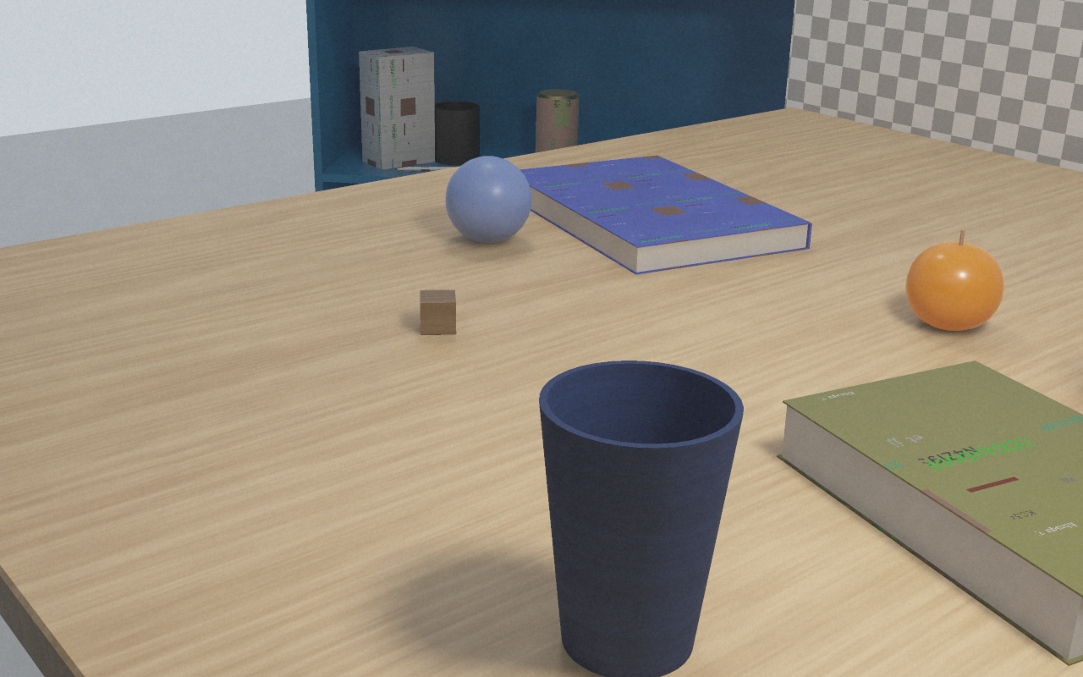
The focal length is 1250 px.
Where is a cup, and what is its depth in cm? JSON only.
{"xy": [634, 507], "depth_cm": 43.6}
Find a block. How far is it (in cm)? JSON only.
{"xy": [437, 312], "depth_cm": 78.6}
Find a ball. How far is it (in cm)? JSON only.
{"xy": [488, 199], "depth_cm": 92.8}
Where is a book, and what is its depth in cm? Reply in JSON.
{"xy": [660, 214], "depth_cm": 97.6}
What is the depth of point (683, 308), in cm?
84.6
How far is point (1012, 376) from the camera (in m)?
0.752
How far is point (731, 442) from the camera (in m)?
0.444
